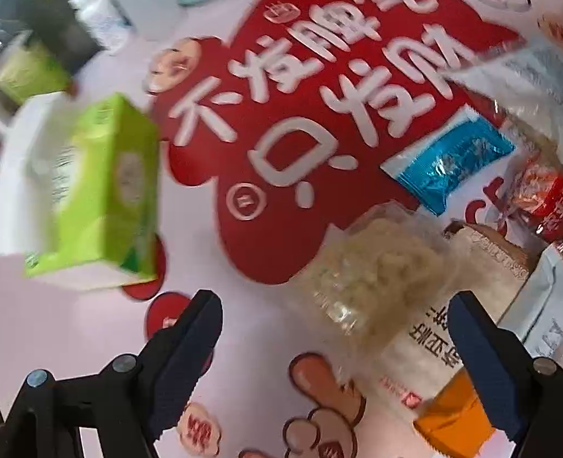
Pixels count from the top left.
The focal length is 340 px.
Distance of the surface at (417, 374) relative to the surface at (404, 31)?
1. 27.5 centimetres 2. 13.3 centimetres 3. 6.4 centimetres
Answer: 1. 27.5 centimetres
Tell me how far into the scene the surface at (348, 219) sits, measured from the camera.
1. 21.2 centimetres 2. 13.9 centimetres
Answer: 1. 21.2 centimetres
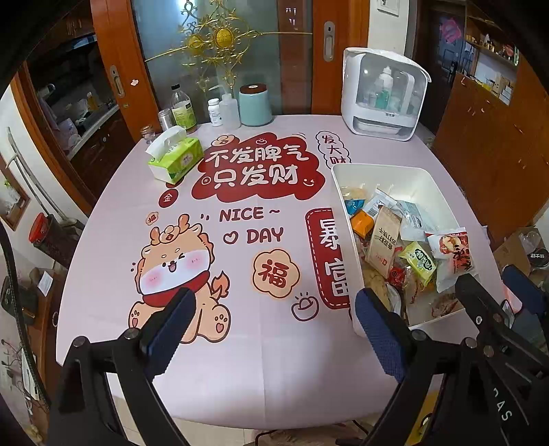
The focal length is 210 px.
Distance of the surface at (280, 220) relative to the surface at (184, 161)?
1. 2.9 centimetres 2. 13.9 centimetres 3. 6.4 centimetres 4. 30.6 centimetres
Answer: 4. 30.6 centimetres
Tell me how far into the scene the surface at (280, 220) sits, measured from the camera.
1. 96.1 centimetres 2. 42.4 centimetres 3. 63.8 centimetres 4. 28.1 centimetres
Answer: 2. 42.4 centimetres
